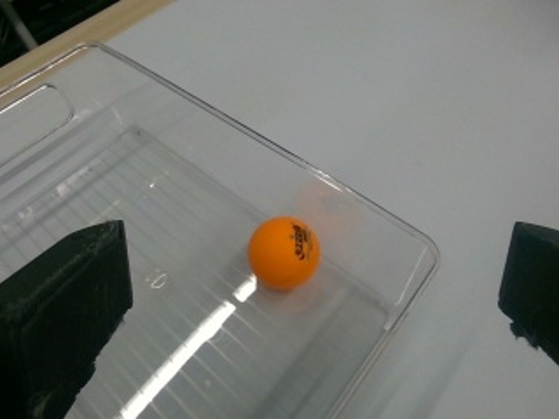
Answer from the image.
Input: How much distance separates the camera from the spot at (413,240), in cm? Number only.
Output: 24.3
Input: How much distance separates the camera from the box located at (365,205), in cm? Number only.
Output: 26.1
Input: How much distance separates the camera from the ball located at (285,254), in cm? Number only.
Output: 19.7
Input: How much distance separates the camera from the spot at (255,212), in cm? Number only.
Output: 26.2
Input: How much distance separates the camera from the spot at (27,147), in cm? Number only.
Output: 31.8
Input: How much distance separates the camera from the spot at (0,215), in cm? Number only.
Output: 27.8
